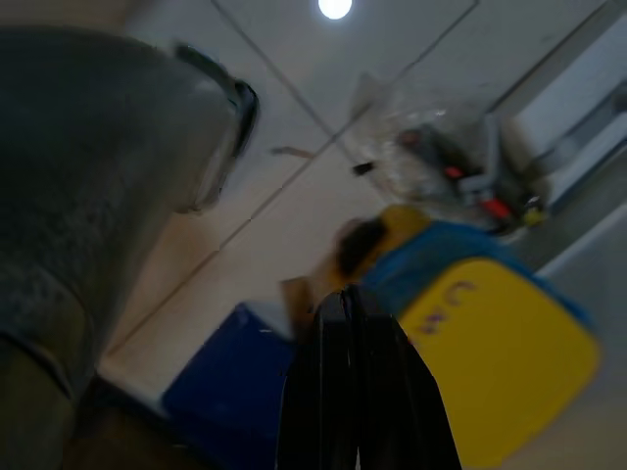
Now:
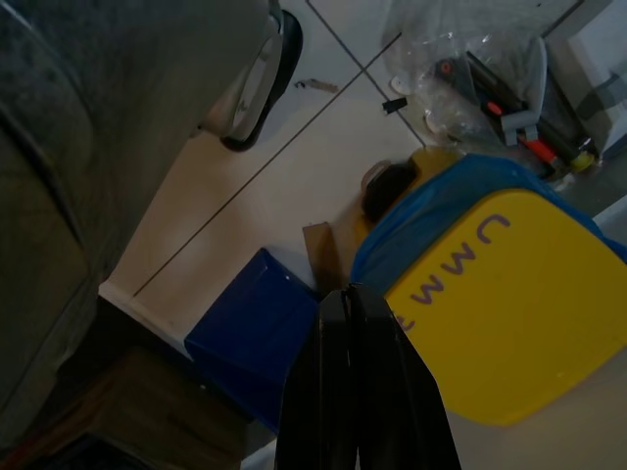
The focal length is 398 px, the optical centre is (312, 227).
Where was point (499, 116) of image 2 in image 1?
[456, 179]
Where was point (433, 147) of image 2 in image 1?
[400, 206]
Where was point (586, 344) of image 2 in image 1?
[547, 390]
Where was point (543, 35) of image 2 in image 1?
[488, 111]
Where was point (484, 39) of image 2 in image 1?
[438, 113]
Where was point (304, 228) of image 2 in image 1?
[281, 282]
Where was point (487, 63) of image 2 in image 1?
[444, 134]
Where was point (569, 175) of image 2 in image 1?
[521, 228]
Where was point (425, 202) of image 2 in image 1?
[398, 265]
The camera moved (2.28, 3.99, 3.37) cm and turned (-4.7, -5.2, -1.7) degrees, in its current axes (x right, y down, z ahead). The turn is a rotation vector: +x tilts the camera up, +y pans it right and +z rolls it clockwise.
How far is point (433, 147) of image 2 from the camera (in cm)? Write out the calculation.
Match in image 1: (400, 206)
Lens distortion: small
With the camera's turn undone = (400, 206) rotated by (4.7, 5.2, 1.7) degrees = (441, 175)
Shift in y = 175 − 147 = 28 px
Pixels from centre = 175 − 227 = -52 px
Depth = (focal length × move down − pixels from centre × move ahead) ÷ shift = (398 × 3.99 − (-52) × 3.37) ÷ 28 = (1588.02 − (-175.24)) ÷ 28 = 1763.26 ÷ 28 = 63.0 cm
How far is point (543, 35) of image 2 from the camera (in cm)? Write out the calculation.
Match in image 1: (488, 111)
Lens distortion: small
With the camera's turn undone = (488, 111) rotated by (4.7, 5.2, 1.7) degrees = (543, 74)
Shift in y = 74 − 35 = 39 px
Pixels from centre = 74 − 227 = -153 px
Depth = (focal length × move down − pixels from centre × move ahead) ÷ shift = (398 × 3.99 − (-153) × 3.37) ÷ 39 = (1588.02 − (-515.61)) ÷ 39 = 2103.63 ÷ 39 = 53.9 cm
